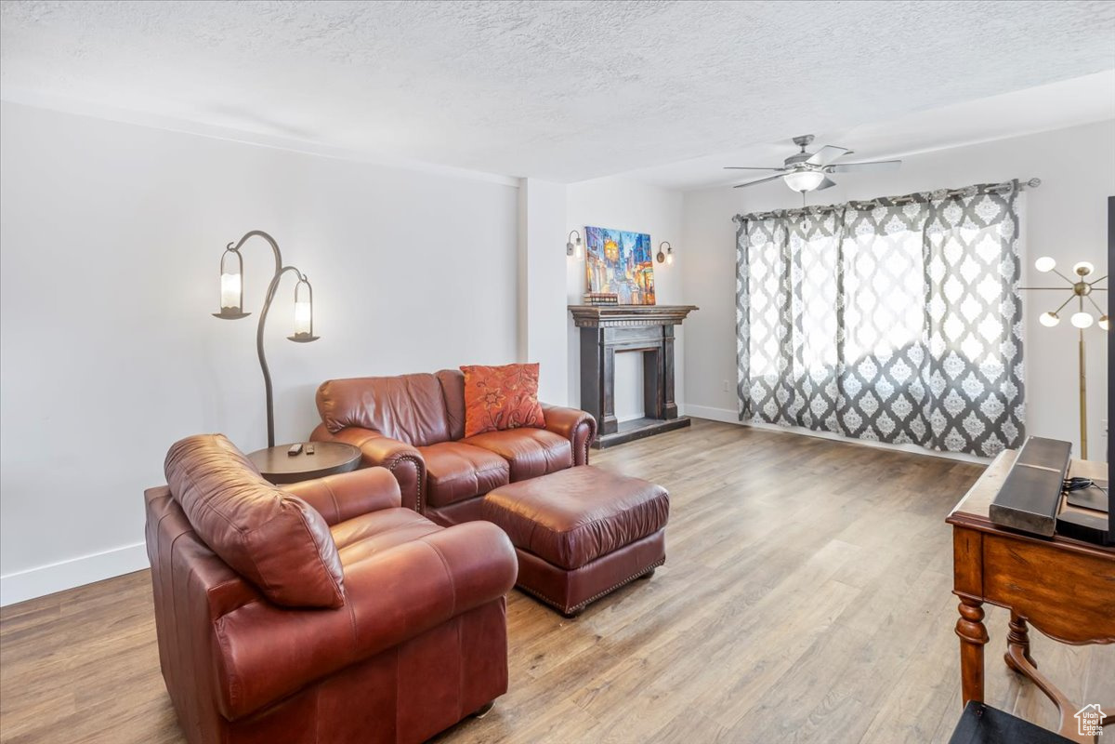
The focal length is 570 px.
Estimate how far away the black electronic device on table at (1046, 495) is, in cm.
139.4
